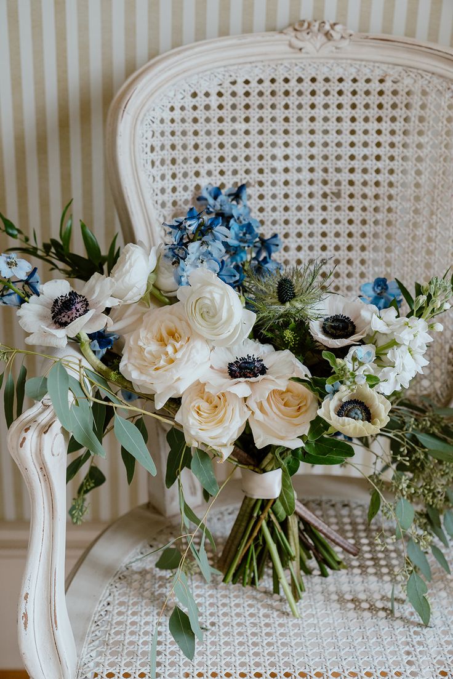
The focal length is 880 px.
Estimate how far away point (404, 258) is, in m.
1.059
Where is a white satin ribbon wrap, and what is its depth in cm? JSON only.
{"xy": [261, 484], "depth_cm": 83.8}
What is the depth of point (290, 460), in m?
0.810
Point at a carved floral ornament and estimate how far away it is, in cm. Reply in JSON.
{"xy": [317, 36], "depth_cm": 100.4}
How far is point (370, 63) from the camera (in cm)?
101.2
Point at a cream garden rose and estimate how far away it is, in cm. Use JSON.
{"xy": [164, 354], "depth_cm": 75.4}
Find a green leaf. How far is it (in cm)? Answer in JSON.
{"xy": [60, 394], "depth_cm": 73.2}
